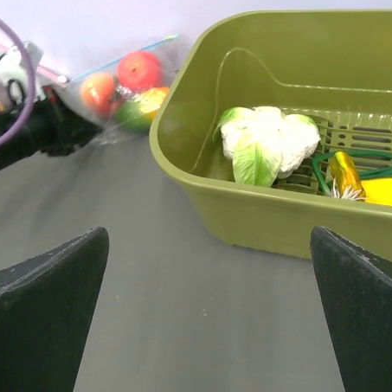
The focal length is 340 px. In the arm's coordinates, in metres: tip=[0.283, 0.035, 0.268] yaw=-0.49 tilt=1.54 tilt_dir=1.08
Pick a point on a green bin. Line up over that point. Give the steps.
Green bin: at (286, 213)
Spot straight below the gripper: (252, 358)
Error right in the picture ≈ 0.046 m
Error up in the picture ≈ 0.082 m
Picture right, in the arm's axes = (cos(yaw), sin(yaw)) = (cos(-0.49), sin(-0.49)) = (0.882, -0.471)
Picture up, in the arm's axes = (-sin(yaw), cos(yaw)) = (0.471, 0.882)
Move = error right × picture right + error up × picture up = 0.046 × (0.882, -0.471) + 0.082 × (0.471, 0.882) = (0.079, 0.051) m
New position = tip + move = (0.283, 0.035) + (0.079, 0.051) = (0.362, 0.086) m
Distance to move = √(0.079² + 0.051²) = 0.094 m
Already lined up (within 0.02 m)? 0.094 ≥ 0.02, so no
